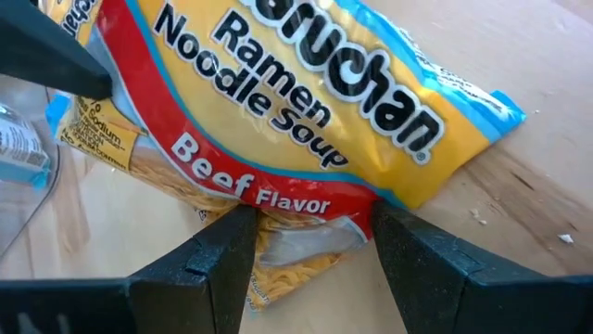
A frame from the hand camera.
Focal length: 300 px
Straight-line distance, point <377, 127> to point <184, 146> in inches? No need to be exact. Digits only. 2
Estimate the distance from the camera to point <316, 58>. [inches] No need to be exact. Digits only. 3
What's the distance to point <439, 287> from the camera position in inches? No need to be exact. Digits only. 3
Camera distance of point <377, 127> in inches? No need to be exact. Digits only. 3
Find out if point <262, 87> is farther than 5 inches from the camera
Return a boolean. False
